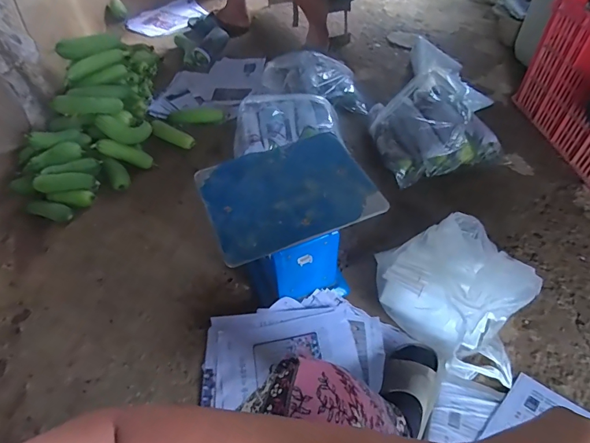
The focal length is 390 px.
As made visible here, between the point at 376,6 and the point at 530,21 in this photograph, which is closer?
the point at 530,21

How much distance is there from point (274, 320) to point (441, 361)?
1.116 feet

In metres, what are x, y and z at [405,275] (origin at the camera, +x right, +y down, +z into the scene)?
(0.241, 0.117, 0.852)

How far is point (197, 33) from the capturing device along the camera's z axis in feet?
5.650

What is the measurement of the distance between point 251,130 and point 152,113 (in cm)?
51.0

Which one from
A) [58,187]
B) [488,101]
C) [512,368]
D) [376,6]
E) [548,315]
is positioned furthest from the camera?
[376,6]

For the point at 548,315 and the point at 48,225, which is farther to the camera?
the point at 48,225

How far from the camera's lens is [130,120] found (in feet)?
3.759

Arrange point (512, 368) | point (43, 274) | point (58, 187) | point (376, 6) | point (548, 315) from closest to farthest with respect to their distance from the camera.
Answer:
point (512, 368)
point (548, 315)
point (43, 274)
point (58, 187)
point (376, 6)

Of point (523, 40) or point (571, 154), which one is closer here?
point (571, 154)

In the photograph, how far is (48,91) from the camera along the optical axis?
48.67 inches

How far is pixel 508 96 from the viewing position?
4.519ft

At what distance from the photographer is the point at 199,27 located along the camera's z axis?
5.803 ft

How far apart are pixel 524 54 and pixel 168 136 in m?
1.353

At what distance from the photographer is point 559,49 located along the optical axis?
3.745ft

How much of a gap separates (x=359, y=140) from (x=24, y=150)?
1.024 metres

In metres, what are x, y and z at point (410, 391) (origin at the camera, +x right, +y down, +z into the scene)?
(0.198, 0.290, 0.671)

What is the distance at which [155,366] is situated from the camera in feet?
2.640

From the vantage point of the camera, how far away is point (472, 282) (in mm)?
766

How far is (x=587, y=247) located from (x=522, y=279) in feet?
1.081

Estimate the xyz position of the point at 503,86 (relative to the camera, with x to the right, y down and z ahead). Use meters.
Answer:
(0.757, -0.490, 1.425)

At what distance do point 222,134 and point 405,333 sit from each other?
854 mm

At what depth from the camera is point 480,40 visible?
1653mm
